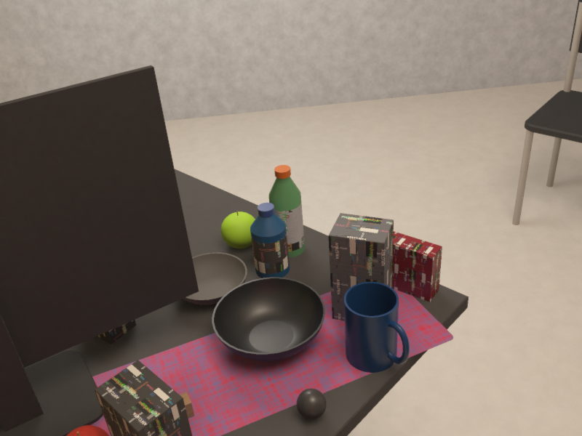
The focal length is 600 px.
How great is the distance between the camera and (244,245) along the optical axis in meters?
1.200

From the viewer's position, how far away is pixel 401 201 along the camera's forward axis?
2.748m

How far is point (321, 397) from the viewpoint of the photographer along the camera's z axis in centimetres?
84.6

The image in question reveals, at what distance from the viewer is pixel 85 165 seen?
0.790 metres

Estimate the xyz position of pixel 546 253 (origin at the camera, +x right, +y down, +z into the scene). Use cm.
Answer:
(100.0, 13.8, 235.2)

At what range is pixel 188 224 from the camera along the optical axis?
1.319 meters

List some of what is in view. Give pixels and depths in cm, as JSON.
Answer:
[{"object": "box", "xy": [359, 255], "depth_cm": 93.9}, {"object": "bowl", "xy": [216, 277], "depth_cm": 114.8}, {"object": "bottle", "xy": [269, 243], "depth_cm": 109.0}, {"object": "mug", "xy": [373, 332], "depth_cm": 87.9}]

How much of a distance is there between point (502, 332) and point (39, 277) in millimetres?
1613

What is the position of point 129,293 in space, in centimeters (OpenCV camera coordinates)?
(-24.5, 11.6, 91.6)

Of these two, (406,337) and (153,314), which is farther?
(153,314)

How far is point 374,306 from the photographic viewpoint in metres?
0.953

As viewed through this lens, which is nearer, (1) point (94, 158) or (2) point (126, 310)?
(1) point (94, 158)

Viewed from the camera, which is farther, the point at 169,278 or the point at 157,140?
the point at 169,278

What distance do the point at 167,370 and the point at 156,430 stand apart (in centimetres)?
27.5

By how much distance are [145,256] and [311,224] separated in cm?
176.6

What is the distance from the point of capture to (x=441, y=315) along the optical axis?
40.24 inches

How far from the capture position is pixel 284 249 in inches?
43.85

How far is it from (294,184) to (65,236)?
45.2 centimetres
